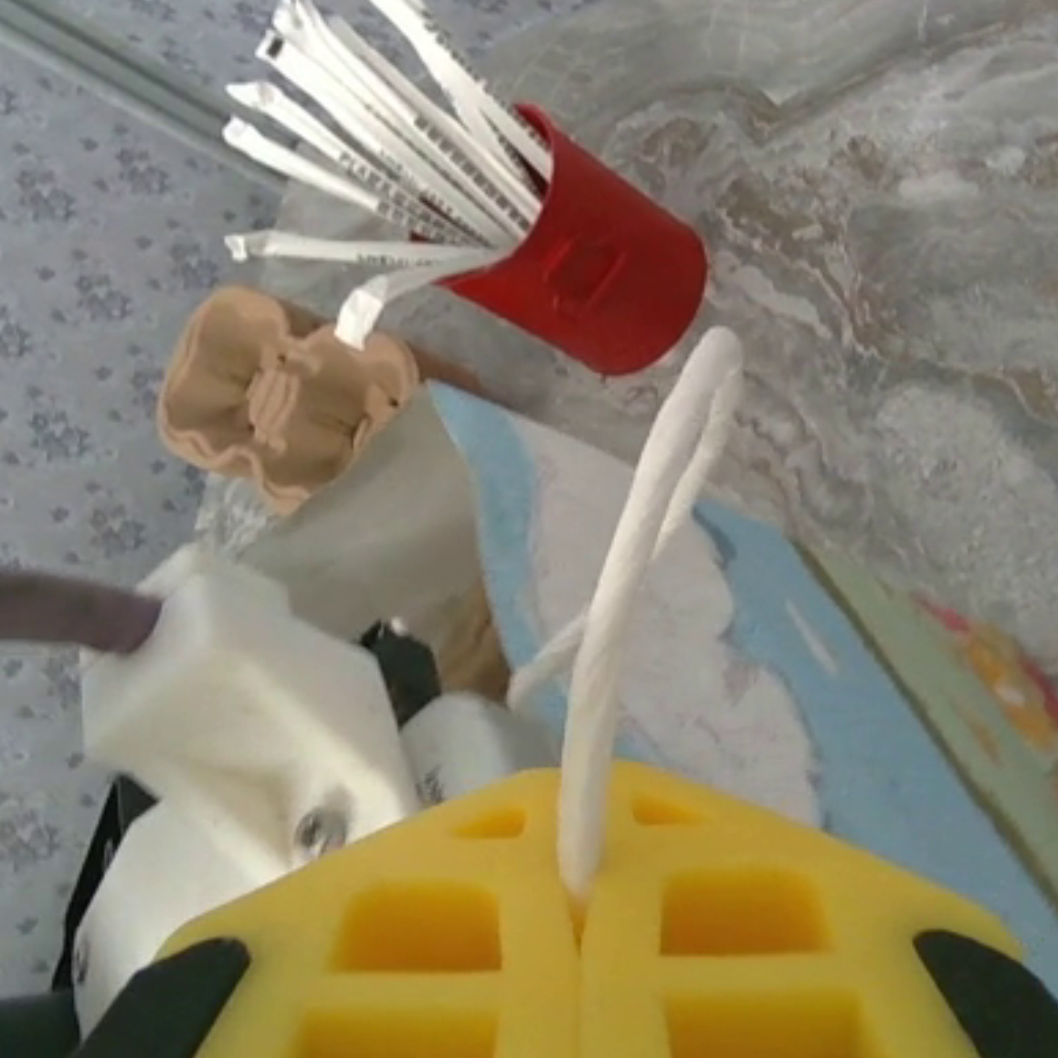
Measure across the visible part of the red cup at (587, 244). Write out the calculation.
Physical size ≈ 8.4 cm
Opposite edges: (537, 335), (624, 180)
Size in pixels = √((624 - 537)² + (335 - 180)²) = 178 px
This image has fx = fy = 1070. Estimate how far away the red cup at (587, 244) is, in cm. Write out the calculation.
Depth = focal length · physical size / size in pixels = 1070 · 8.4 / 178 = 50.5 cm
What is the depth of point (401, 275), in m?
0.42
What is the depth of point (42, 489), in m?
0.80
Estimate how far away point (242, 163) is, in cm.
94.9
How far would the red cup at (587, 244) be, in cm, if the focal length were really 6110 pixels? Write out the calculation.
Depth = focal length · physical size / size in pixels = 6110 · 8.4 / 178 = 288.3 cm
